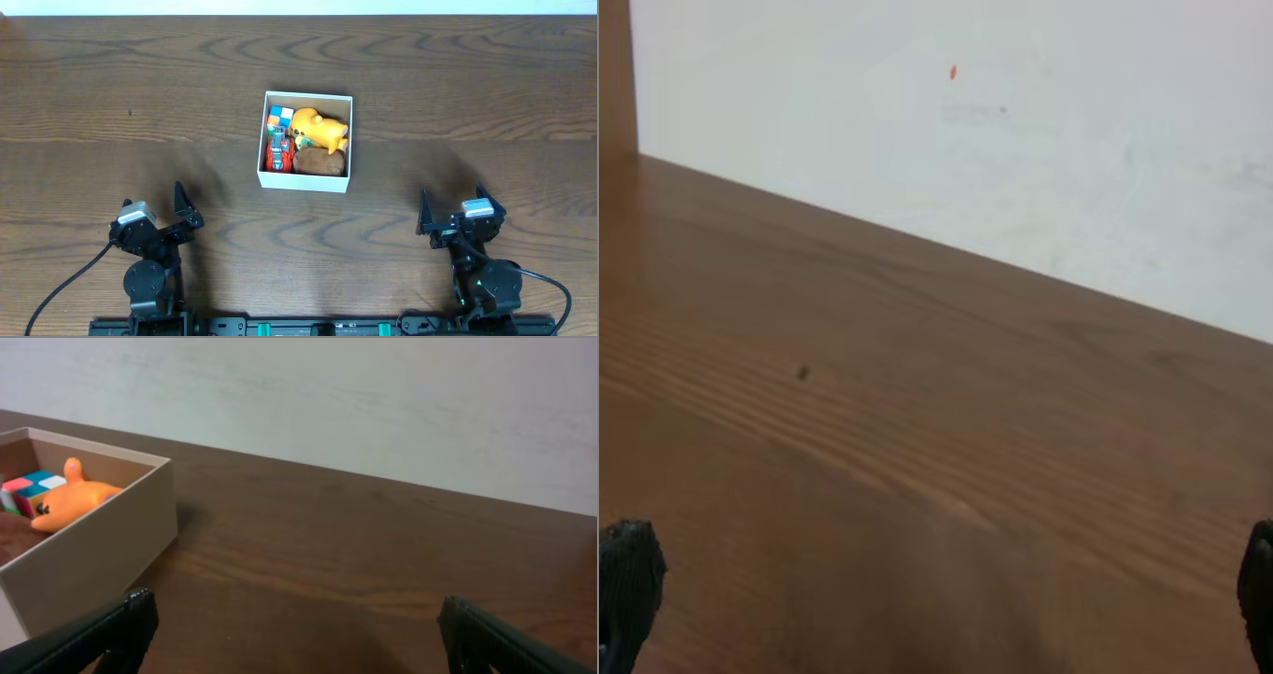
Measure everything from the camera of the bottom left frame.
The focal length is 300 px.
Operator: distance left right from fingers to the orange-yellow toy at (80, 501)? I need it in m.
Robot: It comes to 0.191m left.
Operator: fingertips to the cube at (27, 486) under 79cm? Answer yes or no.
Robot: yes
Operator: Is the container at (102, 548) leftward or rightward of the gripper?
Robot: The container at (102, 548)? left.
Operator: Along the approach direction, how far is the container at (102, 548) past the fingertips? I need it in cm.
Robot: The container at (102, 548) is 14.3cm ahead.
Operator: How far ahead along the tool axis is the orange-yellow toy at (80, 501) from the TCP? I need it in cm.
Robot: About 16.9cm.
